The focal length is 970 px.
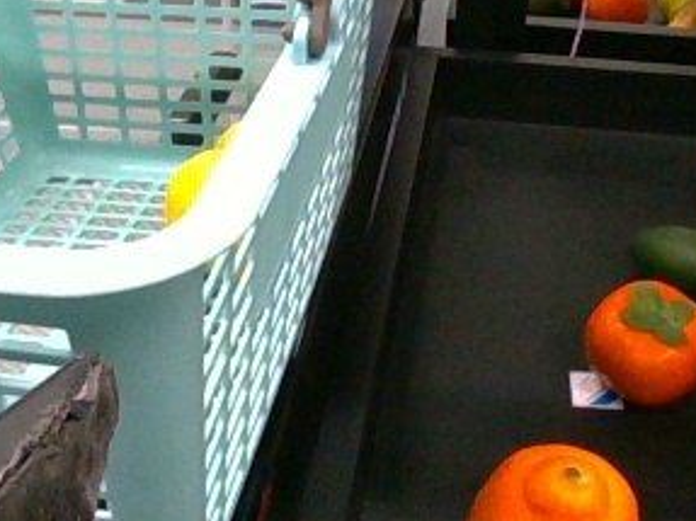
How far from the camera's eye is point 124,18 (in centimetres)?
56.4

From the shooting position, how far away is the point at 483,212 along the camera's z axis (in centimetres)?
85.3

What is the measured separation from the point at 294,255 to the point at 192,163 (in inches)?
4.41

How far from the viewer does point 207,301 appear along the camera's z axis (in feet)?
0.875

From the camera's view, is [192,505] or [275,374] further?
[275,374]

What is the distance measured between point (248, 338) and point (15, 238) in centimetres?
25.7

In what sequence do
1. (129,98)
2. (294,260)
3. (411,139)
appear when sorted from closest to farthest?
(294,260)
(129,98)
(411,139)

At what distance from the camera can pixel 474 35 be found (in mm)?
970

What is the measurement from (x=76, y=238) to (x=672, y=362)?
0.381m

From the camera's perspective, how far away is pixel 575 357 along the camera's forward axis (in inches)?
27.59

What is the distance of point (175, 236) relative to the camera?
0.224 metres

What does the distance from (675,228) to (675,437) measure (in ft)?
0.619

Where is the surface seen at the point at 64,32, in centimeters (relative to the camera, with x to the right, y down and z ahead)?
(-16.8, -13.6, 57.6)

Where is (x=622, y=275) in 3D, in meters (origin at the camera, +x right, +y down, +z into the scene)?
(0.223, 0.012, 0.776)

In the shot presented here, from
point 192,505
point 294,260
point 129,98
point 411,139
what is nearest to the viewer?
point 192,505

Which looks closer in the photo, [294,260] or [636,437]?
[294,260]

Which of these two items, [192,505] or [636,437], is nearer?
[192,505]

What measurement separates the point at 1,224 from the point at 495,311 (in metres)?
0.364

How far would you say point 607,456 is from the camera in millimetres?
624

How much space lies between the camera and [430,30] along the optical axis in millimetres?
1051

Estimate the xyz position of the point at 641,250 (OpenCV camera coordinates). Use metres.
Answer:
(0.232, -0.008, 0.753)

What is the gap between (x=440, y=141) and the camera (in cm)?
94.8

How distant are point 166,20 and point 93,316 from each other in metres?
0.364
